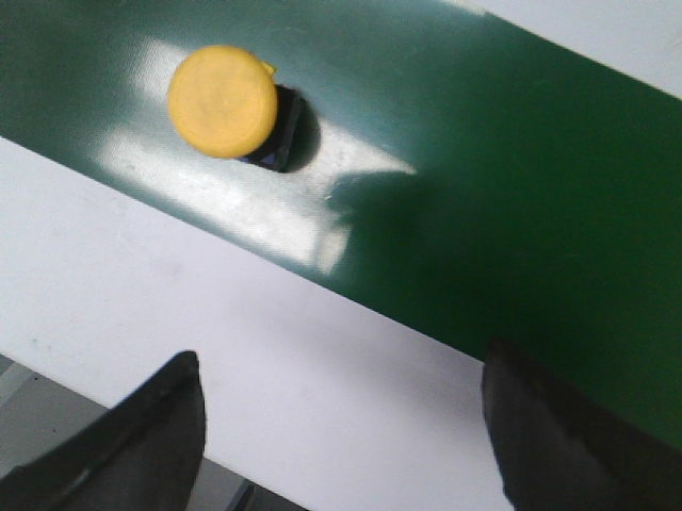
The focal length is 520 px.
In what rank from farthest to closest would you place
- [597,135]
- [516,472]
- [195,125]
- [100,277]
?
[100,277] > [597,135] > [195,125] > [516,472]

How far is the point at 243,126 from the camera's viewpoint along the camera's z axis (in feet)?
0.564

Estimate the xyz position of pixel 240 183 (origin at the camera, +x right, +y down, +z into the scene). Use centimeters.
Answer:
(-4.7, -2.9, 25.1)

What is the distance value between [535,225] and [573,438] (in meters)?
0.181

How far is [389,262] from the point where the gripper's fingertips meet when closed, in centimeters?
13.7

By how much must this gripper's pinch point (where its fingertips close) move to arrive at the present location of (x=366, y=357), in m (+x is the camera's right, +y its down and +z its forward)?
(0.015, 0.039, 0.212)

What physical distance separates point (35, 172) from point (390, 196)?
23.2 cm

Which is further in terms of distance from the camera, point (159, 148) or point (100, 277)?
point (100, 277)

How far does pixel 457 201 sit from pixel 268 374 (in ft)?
0.555

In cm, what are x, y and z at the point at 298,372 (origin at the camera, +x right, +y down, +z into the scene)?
(-2.5, 8.2, 33.2)

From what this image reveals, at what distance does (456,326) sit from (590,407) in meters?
0.168

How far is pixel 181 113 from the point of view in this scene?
0.567 feet

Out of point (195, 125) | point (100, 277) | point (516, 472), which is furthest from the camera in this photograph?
point (100, 277)

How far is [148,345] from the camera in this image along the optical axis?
1.109ft

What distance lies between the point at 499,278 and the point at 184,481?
0.600ft

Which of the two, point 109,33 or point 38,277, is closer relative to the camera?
point 109,33

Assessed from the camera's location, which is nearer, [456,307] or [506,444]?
[506,444]

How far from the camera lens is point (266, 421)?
1.106 ft

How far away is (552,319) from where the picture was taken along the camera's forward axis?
0.811ft

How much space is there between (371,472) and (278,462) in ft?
0.196

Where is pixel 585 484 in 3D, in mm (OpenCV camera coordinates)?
(34, 33, 72)

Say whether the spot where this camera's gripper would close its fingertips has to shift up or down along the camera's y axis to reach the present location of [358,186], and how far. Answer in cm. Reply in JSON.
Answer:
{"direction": "up", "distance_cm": 5.9}

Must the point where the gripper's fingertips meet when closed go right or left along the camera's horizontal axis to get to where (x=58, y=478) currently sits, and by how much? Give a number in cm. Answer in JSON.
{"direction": "left", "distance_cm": 4.0}

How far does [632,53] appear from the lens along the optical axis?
0.298 metres

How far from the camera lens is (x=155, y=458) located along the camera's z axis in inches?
3.42

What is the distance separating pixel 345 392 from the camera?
13.04 inches

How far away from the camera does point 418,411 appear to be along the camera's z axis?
32.8 cm
